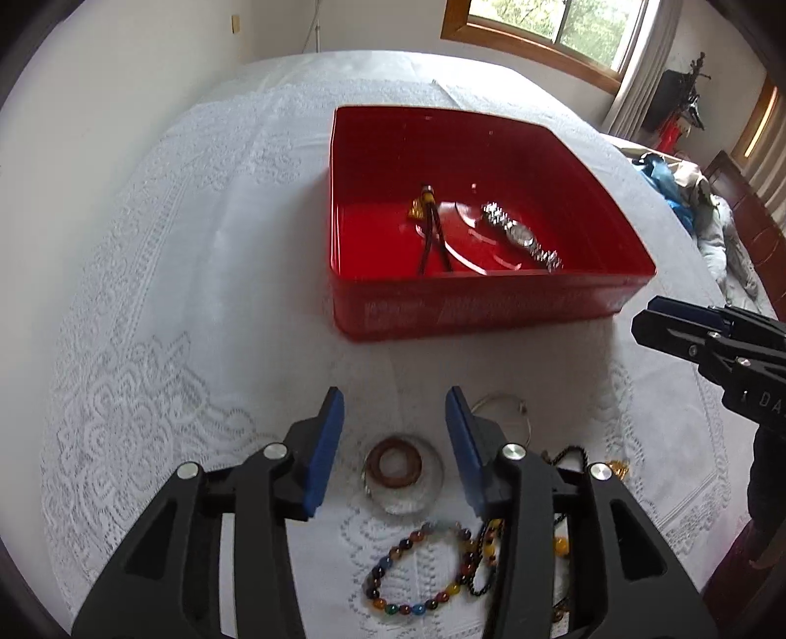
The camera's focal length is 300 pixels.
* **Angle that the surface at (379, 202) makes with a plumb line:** 89°
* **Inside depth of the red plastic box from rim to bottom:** 6.5 cm
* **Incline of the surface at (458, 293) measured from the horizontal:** 89°
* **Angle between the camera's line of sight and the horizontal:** 61°
